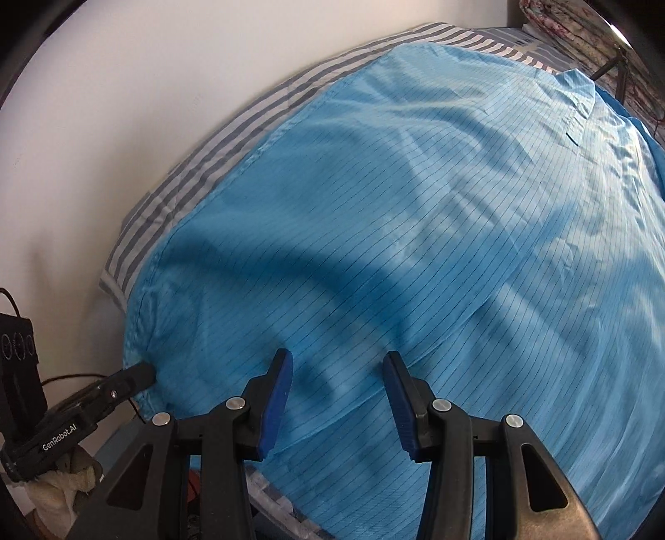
camera range to the point at column 252, row 113 = 21.4 centimeters.
the point at column 123, row 296 vs the point at column 414, row 186 depth delta = 4.7 centimeters.
dist the point at column 123, row 296 to the point at column 377, row 264 = 23.8 centimeters.
camera depth of the point at column 239, row 281 = 14.2 centimeters.
the point at column 377, row 264 distance from lens = 12.5 centimeters.
line length the point at column 414, row 186 to the point at column 239, row 281 = 11.8 centimeters.
